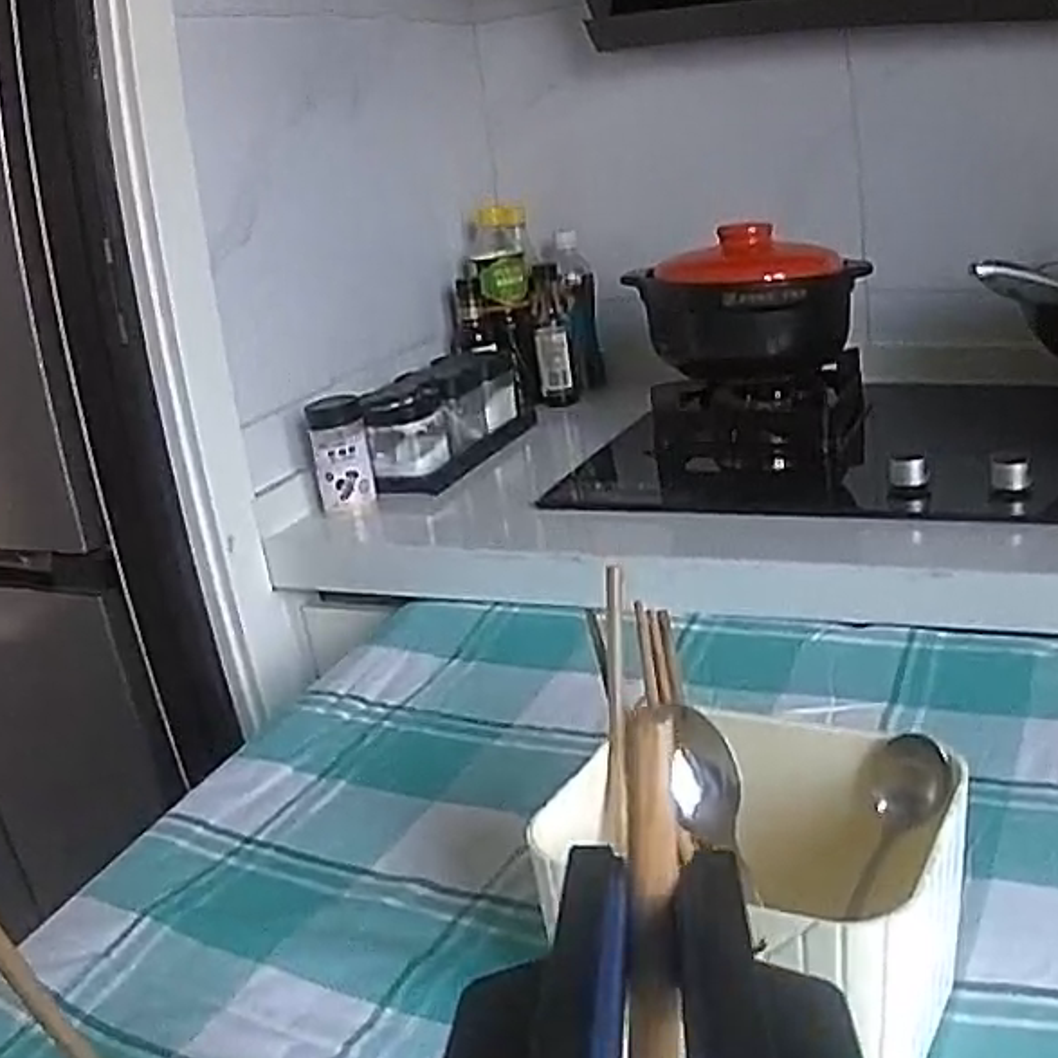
The true width of the red-lidded pot is 19.9 cm.
The Euclidean distance from the metal spoon at 911,781 to the black hob at 779,447 measures 62.1 cm.
